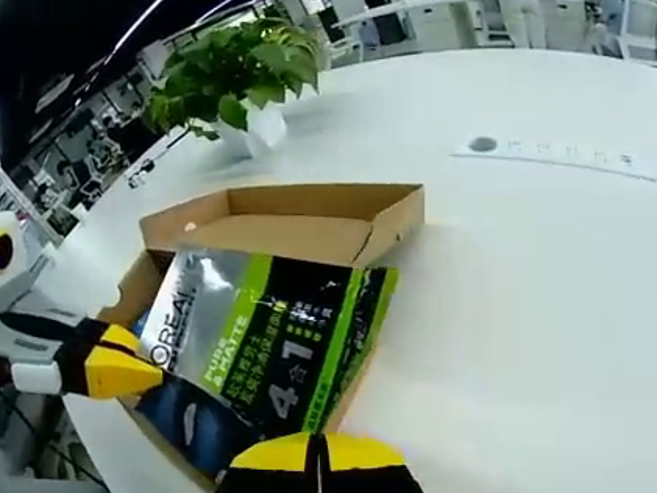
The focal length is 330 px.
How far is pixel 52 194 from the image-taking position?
4.193m

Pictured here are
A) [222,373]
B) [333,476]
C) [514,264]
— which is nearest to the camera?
[333,476]

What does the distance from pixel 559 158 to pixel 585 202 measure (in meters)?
0.088

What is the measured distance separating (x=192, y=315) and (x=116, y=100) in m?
7.067

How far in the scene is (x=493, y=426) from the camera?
0.179m

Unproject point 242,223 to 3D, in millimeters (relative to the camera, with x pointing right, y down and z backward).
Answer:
(-113, -32, -427)

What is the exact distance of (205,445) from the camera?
0.469 feet

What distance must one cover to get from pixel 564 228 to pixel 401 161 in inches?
9.51

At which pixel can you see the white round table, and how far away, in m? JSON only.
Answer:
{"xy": [565, 326], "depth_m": 0.204}

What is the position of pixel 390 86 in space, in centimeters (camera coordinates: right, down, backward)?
(14.5, -37.7, -69.6)

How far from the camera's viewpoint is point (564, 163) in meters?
0.325

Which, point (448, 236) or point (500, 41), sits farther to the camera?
point (500, 41)

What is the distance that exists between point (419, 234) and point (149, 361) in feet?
0.899

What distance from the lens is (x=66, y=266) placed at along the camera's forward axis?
89.4cm

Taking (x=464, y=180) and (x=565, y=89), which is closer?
(x=464, y=180)

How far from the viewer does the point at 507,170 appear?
1.155 ft

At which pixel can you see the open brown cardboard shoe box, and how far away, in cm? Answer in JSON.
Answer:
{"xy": [284, 217], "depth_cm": 42.0}

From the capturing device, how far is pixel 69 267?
0.849 meters

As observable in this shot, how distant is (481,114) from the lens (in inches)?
18.40
